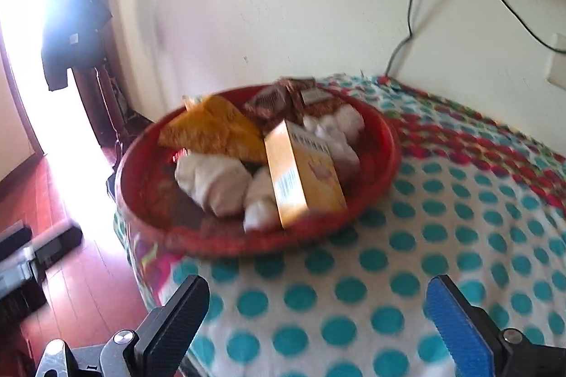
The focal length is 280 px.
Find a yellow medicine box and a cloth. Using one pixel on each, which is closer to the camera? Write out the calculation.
Yellow medicine box: at (304, 179), depth ≈ 20.6 cm
Cloth: at (319, 343), depth ≈ 17.1 cm
Compare the depths: 17.1 < 20.6
Closer: cloth
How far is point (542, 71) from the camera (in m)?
0.307
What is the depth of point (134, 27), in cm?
108.7
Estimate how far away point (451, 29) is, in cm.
37.4
